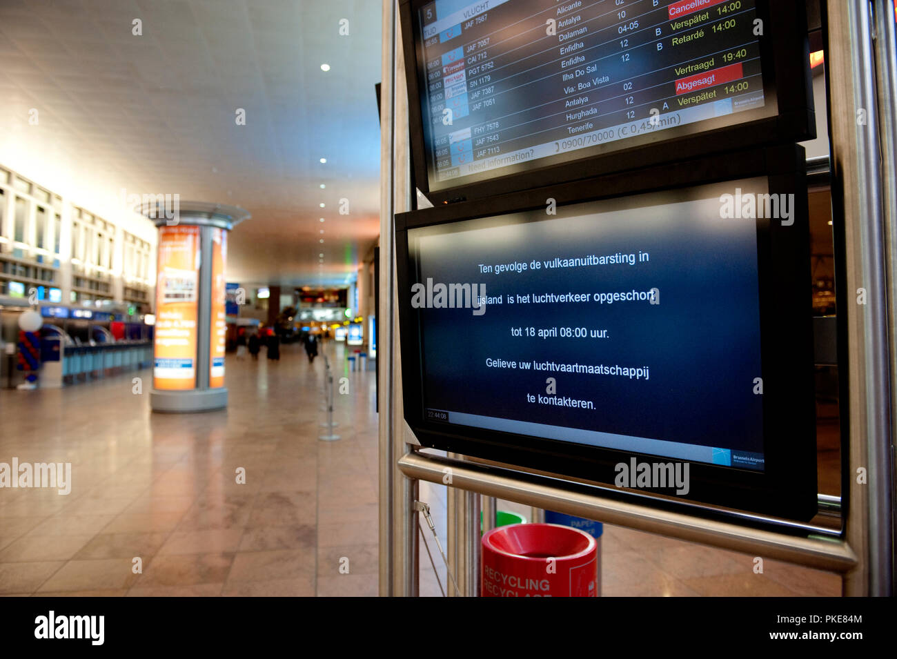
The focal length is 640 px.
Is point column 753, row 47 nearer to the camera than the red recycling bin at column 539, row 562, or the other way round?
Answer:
Point column 753, row 47
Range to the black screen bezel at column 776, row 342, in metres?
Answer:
Roughly 1.30 metres
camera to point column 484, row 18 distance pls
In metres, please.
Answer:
Roughly 1.83 metres
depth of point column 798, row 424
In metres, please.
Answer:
Roughly 1.29 metres
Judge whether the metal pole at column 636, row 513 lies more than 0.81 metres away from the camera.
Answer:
Yep
